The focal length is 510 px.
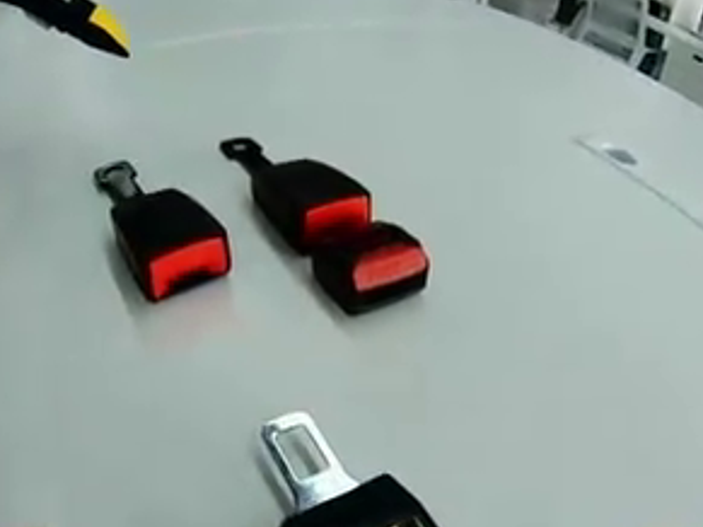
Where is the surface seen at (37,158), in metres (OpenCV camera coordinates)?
(-0.259, -0.097, 0.366)

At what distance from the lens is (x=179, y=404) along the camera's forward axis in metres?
0.215

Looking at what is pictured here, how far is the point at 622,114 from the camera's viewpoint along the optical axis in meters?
0.647

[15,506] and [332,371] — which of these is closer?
[15,506]

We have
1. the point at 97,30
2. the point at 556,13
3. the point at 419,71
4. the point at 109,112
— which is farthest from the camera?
the point at 556,13

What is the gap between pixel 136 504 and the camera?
0.174 metres

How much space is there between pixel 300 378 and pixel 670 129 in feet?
2.341

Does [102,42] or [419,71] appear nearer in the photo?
[102,42]

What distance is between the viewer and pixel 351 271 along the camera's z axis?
26.0 cm

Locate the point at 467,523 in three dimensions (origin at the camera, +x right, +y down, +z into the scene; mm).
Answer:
(50, 107, 192)

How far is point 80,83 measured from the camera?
0.496 m

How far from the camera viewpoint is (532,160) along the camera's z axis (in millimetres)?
470

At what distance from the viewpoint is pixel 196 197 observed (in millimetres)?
343

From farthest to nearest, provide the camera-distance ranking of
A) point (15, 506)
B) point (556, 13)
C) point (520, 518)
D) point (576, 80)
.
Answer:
point (556, 13)
point (576, 80)
point (520, 518)
point (15, 506)

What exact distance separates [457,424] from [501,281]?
0.123 metres

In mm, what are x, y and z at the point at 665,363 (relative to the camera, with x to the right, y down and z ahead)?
(212, 60, 292)

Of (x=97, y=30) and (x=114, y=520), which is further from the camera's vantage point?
(x=97, y=30)

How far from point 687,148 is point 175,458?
2.439 feet

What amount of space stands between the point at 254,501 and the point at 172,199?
0.182 metres

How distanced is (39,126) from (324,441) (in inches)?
15.93

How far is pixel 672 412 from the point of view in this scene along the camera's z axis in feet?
0.850

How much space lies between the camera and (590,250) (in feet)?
1.237

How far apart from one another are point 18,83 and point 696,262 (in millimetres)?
759
